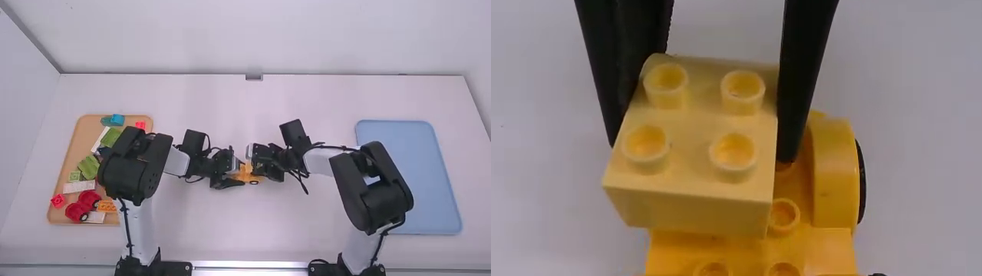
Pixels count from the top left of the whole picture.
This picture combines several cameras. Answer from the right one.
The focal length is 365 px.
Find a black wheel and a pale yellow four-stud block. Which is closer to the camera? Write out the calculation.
Black wheel: pixel (862, 182), depth: about 9.6 cm
Pale yellow four-stud block: pixel (700, 138), depth: about 7.5 cm
Comparison: 7.5 < 9.6
Answer: pale yellow four-stud block
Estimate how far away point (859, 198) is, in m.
0.094
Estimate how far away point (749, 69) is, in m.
0.084
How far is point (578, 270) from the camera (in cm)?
11.0
